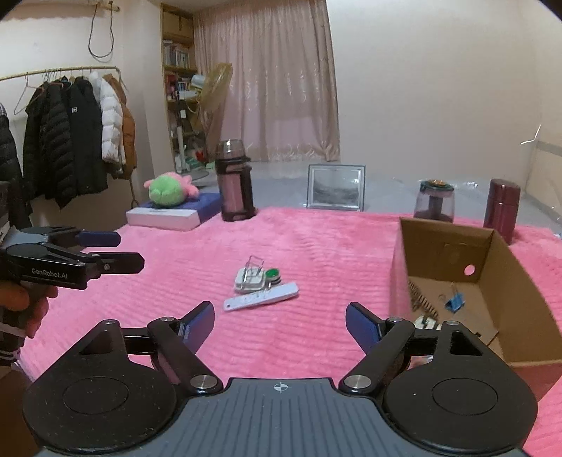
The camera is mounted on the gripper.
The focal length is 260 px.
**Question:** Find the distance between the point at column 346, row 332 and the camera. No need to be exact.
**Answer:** 40cm.

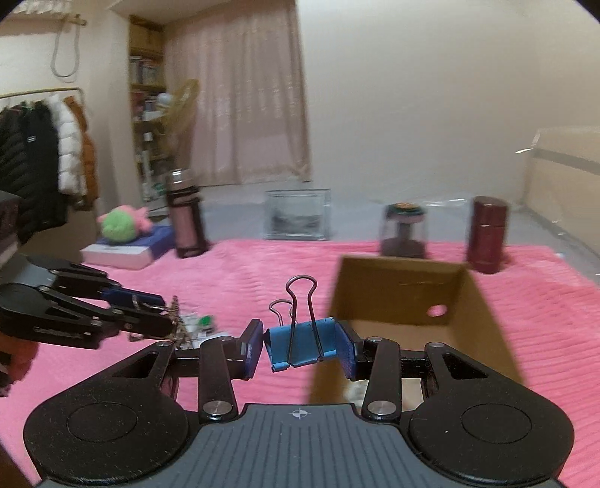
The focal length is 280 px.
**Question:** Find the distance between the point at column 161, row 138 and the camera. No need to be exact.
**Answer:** 186cm.

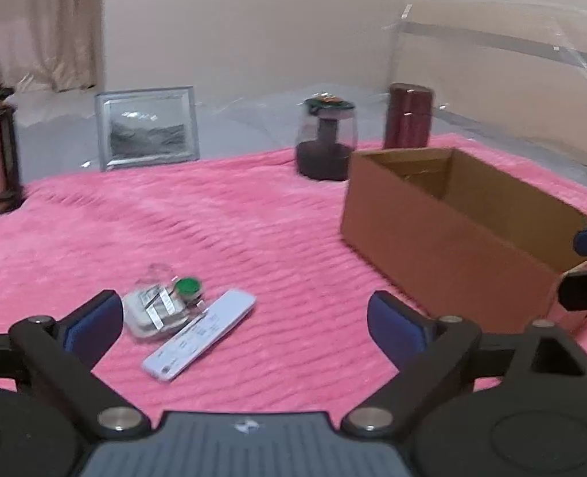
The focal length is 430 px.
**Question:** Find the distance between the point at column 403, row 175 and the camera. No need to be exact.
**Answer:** 63cm.

